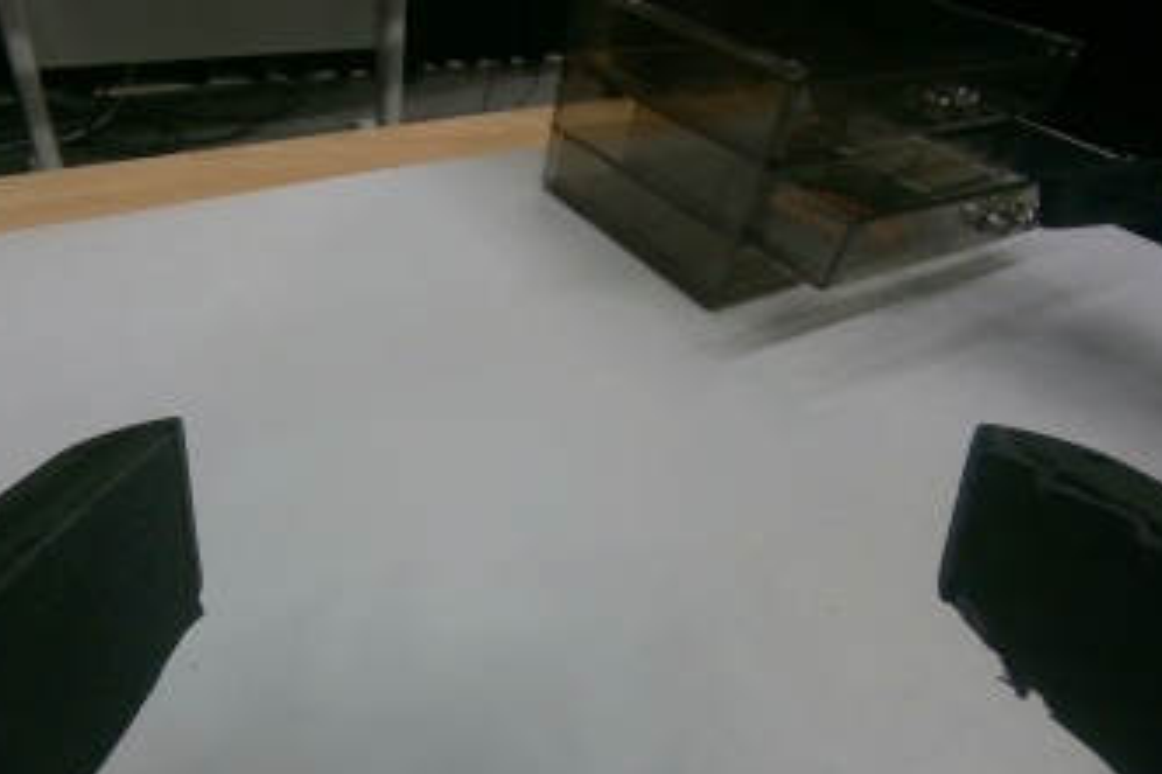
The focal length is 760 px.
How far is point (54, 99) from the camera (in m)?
1.807
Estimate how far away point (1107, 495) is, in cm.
7.0
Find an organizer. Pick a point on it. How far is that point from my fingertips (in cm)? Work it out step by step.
Where the fingertips would meet: at (562, 471), depth ~ 11.4 cm
Organizer: at (799, 141), depth ~ 30.2 cm
Ahead = object depth - fingertip depth = 30.2 - 11.4 = 18.8 cm
Right of the fingertips ~ 11.1 cm
Down from the fingertips ~ -11.9 cm
Distance = sqrt(ahead**2 + right**2 + down**2) = sqrt(18.8**2 + 11.1**2 + (-11.9)**2) = 24.9 cm
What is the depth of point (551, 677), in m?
0.198
